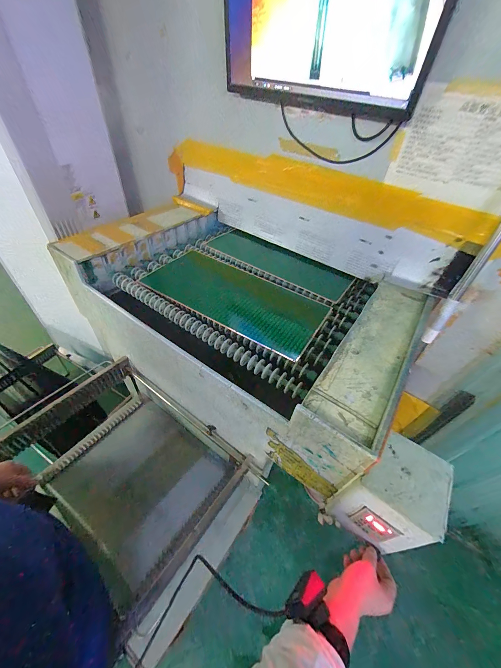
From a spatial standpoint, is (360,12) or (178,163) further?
(178,163)

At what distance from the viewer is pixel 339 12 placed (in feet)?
1.640

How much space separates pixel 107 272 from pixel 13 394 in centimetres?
100.8

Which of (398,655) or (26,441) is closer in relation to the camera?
(26,441)

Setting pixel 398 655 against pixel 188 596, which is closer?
pixel 188 596

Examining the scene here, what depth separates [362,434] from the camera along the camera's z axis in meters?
0.426

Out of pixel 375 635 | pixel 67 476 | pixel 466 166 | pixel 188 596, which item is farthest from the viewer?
pixel 375 635

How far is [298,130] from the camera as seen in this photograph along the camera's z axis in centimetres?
70.6

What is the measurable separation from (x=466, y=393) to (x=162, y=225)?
115.9cm

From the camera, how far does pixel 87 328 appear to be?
4.940 ft

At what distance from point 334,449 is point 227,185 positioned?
3.025ft

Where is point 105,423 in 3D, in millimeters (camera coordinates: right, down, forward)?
(-527, 325, 942)

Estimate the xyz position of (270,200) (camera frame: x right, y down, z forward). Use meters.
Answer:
(0.070, -0.458, 0.891)

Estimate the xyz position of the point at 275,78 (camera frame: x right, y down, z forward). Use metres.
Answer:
(0.060, -0.615, 0.625)

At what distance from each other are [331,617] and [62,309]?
1.636m

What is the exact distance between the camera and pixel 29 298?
1373 mm

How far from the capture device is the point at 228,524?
0.780 metres

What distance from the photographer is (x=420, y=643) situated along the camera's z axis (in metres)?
1.034

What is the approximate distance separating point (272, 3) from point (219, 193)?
492 mm

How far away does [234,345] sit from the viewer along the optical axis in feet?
2.053

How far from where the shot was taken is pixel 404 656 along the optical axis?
102.4 centimetres

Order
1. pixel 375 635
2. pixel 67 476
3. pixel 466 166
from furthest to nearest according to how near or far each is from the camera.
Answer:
pixel 375 635
pixel 67 476
pixel 466 166

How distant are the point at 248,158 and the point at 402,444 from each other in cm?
91.0
